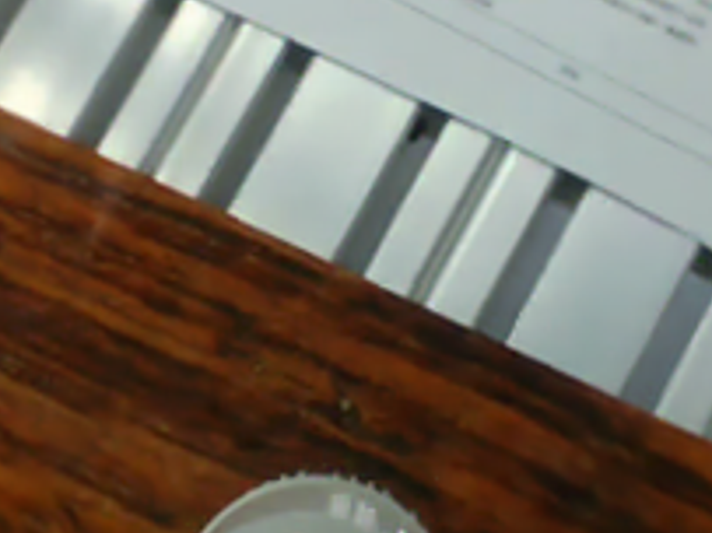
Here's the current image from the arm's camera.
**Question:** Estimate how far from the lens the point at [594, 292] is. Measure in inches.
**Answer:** 15.5 in

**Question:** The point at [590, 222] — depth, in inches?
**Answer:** 15.6 in

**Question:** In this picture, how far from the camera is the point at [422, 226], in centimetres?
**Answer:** 40.2 cm

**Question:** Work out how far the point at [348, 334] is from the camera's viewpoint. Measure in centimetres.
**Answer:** 39.8 cm

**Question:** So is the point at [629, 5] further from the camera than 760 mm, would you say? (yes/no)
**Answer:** no

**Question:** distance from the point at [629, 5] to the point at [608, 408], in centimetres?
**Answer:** 10.3 cm

